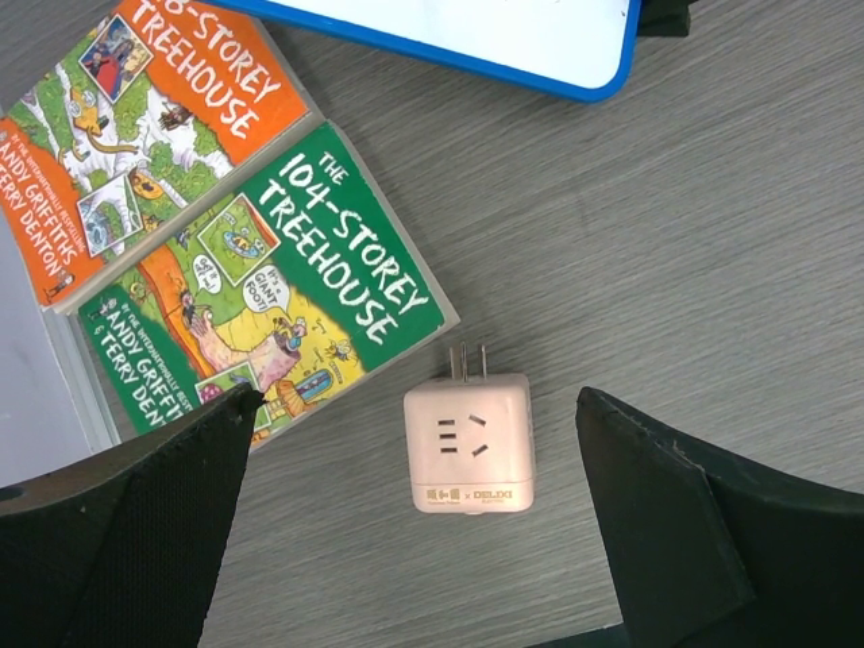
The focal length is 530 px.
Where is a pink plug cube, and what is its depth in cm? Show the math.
Position in the image: (471, 443)
Edge pixels: (407, 431), (532, 426)
Apparent size = sqrt((532 - 407)**2 + (431 - 426)**2) = 125 px
Physical size ~ 5.8 cm
Distance from the camera = focal length * physical size / apparent size = 530 * 5.8 / 125 = 24.6 cm
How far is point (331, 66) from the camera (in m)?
0.307
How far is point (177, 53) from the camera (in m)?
0.299
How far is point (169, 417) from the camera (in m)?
0.308
